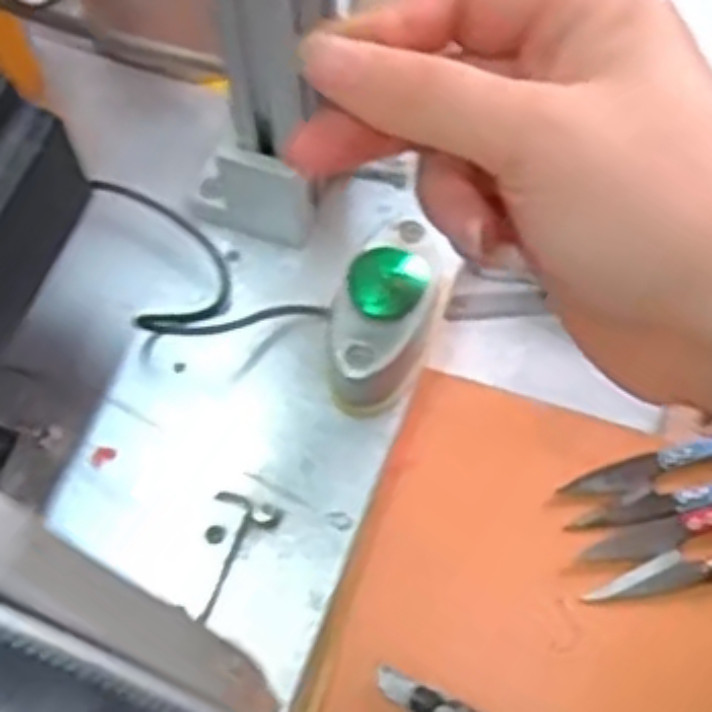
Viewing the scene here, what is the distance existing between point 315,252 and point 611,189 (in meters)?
0.149

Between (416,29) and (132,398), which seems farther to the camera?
(132,398)

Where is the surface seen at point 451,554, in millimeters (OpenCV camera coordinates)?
(30, 62, 367)

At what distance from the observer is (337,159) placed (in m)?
0.283

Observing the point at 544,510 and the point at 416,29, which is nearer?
the point at 416,29

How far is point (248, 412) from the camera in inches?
14.60

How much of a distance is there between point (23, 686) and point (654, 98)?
18.3 cm

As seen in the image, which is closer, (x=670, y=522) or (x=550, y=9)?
(x=550, y=9)

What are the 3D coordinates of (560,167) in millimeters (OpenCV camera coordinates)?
(44, -41, 256)

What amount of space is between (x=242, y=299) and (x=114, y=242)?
1.90 inches

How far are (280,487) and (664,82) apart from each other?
0.165 meters

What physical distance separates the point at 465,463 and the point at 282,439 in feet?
0.198

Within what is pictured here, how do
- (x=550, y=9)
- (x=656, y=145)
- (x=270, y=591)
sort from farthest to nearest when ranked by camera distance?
(x=270, y=591) → (x=550, y=9) → (x=656, y=145)

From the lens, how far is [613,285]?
26.4 cm

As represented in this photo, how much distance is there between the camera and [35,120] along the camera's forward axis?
0.989ft

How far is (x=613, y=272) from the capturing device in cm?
26.3

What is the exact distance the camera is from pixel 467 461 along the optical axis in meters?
0.382

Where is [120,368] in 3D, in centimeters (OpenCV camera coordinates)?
(-7.4, 0.4, 37.6)

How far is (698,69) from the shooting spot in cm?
27.2

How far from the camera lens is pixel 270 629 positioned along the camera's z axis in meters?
0.339

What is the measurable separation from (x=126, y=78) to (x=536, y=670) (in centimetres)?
24.7

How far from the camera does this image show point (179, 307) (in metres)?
0.385

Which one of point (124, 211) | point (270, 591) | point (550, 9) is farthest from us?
point (124, 211)
